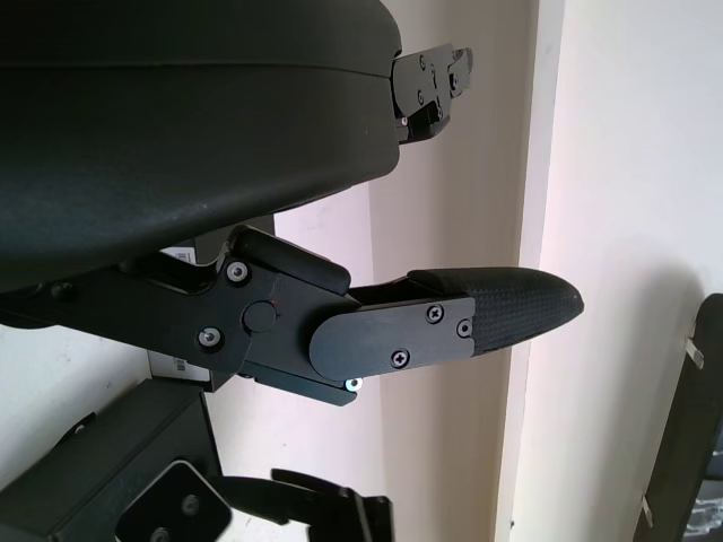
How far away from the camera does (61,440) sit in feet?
0.61

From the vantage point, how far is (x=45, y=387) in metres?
0.18

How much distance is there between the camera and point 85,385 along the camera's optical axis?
0.20 metres

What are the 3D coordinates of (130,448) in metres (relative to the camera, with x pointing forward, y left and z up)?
(0.186, 0.098, -0.077)

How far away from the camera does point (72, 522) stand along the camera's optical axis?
157mm

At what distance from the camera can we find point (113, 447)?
0.609 ft

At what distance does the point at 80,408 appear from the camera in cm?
19.6

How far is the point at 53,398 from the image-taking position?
0.18 metres

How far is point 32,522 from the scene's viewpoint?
0.506ft

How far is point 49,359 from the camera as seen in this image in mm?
180

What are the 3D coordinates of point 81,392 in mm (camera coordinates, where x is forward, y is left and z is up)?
(196, 125, -56)
